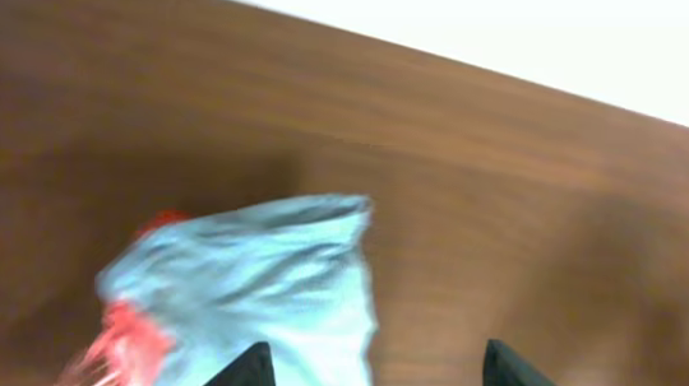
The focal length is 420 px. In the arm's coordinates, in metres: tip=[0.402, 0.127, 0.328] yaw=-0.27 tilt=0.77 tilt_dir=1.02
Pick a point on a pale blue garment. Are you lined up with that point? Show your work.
Pale blue garment: pixel (243, 277)
Going straight down, the gripper lands at: (300, 341)
Offset right in the image: about -0.045 m
Offset up in the image: about 0.045 m
Image right, in the arm's axes = (cos(yaw), sin(yaw)) = (cos(-0.27), sin(-0.27)) = (0.964, -0.267)
Image up, in the arm's axes = (-sin(yaw), cos(yaw)) = (0.267, 0.964)
Move = offset right * image right + offset up * image up = -0.045 * (0.964, -0.267) + 0.045 * (0.267, 0.964) = (-0.031, 0.055) m
New position = tip + move = (0.402, 0.127) + (-0.031, 0.055) = (0.371, 0.182) m
Distance to move = sqrt((-0.031)^2 + 0.055^2) = 0.063 m
Lined up (within 0.02 m)? 0.063 >= 0.02, so no
